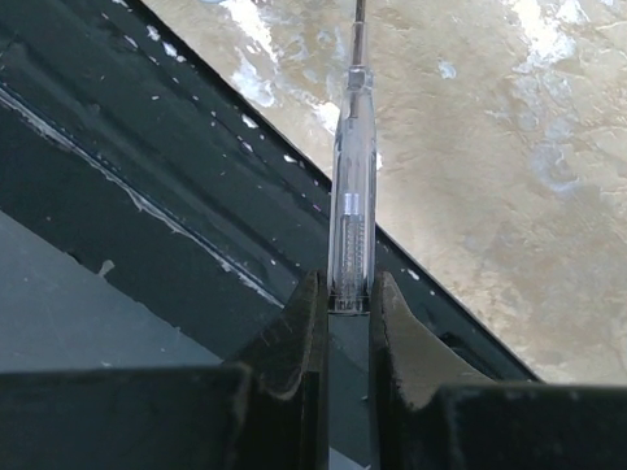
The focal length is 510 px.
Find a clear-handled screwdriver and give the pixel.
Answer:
(352,194)

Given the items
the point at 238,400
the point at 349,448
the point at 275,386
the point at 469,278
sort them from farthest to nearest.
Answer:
1. the point at 349,448
2. the point at 469,278
3. the point at 275,386
4. the point at 238,400

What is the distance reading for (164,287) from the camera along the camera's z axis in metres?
0.26

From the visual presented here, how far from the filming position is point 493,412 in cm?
3.2

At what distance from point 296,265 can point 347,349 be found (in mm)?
62

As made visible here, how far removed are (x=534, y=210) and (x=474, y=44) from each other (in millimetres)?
90

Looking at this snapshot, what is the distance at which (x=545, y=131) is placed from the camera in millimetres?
224

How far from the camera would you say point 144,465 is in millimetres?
32

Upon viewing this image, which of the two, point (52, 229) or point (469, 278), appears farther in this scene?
point (469, 278)

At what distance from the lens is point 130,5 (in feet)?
0.65

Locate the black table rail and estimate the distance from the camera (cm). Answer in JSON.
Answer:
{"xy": [125, 122], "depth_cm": 21.9}

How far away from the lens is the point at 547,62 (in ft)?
0.68

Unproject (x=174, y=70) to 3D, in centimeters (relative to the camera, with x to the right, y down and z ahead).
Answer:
(-5.6, -6.7, 20.9)

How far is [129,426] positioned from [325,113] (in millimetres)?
199

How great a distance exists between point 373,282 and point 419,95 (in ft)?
0.38

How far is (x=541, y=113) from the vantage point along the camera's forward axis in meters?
0.22

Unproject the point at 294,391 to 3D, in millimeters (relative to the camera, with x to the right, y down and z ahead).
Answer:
(-2, 20, 67)

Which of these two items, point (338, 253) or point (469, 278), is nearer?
point (338, 253)

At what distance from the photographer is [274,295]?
0.27m
